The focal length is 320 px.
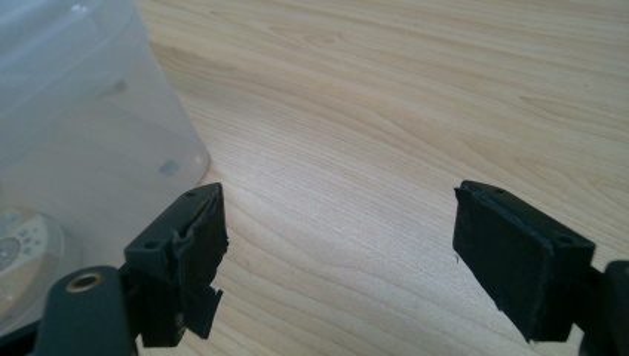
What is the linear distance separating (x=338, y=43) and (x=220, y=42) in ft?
0.363

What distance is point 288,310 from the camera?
0.160 metres

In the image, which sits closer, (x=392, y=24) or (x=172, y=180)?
(x=172, y=180)

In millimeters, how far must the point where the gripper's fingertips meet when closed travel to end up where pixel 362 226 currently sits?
75

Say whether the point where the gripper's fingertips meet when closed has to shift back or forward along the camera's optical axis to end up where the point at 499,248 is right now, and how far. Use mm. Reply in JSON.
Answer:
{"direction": "back", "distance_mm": 35}

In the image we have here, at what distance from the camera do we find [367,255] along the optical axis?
0.172 metres

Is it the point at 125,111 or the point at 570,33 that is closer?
the point at 125,111

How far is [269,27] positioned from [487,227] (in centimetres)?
28.5

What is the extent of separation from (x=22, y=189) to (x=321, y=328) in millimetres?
136

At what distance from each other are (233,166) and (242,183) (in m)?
0.015

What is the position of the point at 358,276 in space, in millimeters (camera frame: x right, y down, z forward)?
(23, 51, 166)

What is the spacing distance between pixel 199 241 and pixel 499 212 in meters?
0.072

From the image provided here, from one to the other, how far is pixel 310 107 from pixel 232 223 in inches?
4.05

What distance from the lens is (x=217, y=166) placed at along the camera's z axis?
21.6cm

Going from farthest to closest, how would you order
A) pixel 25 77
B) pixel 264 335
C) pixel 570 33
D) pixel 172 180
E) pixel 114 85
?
pixel 570 33 → pixel 172 180 → pixel 264 335 → pixel 114 85 → pixel 25 77

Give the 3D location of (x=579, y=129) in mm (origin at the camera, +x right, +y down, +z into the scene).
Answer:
(169, -31, 204)

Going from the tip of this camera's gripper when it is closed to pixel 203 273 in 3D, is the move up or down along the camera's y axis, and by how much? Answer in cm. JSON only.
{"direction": "down", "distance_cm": 1.7}

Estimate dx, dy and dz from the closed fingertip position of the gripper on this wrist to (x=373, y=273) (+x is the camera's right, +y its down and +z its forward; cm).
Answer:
(2.2, 4.3, 5.4)

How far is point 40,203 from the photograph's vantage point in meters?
0.130

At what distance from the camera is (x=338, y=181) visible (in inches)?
7.87

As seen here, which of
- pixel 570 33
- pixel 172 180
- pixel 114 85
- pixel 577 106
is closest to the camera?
pixel 114 85

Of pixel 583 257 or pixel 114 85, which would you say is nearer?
pixel 583 257

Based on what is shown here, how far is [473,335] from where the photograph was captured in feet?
0.480

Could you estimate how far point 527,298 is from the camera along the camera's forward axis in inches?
2.73

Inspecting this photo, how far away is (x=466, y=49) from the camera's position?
0.845ft

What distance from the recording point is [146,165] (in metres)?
0.169

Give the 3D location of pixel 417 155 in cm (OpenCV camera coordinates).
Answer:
(6.6, -1.5, 20.5)
